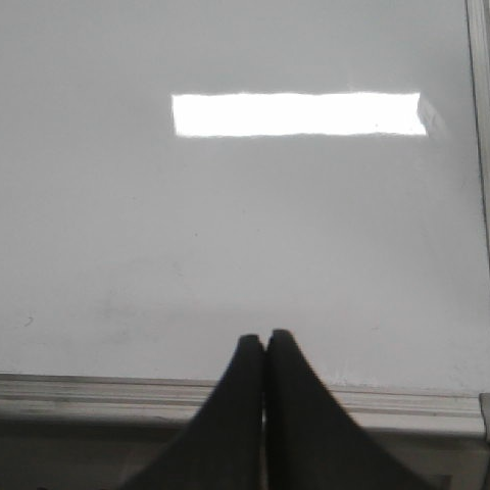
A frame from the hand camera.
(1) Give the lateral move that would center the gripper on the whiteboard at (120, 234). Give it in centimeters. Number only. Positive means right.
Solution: -7.5
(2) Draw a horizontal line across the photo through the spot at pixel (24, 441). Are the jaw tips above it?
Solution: yes
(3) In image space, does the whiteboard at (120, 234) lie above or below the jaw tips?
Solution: above
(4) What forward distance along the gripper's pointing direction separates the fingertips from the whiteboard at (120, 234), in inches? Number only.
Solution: 5.6
